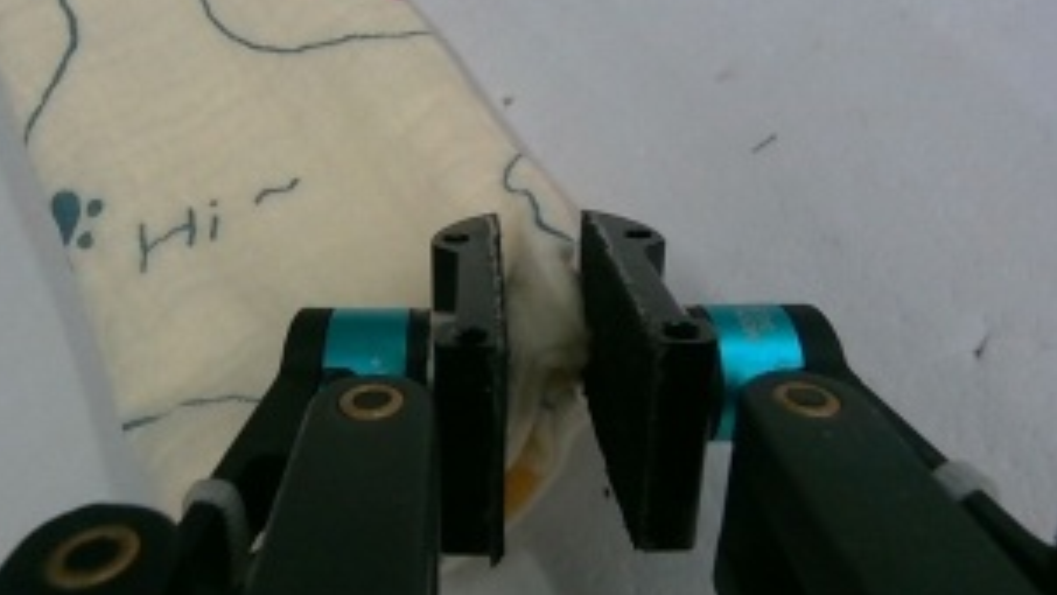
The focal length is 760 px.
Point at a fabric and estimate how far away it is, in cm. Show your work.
Location: (257, 127)
Edge pixels: (60, 232), (459, 71)
Size in pixels = √((459 - 60)² + (232 - 71)²) = 430 px
Real size ≈ 7.0 cm
Distance from the camera = focal length × real size / size in pixels = 760 × 7.0 / 430 = 12.4 cm
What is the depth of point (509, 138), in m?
0.122
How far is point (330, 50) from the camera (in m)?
0.132
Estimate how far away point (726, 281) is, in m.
0.114
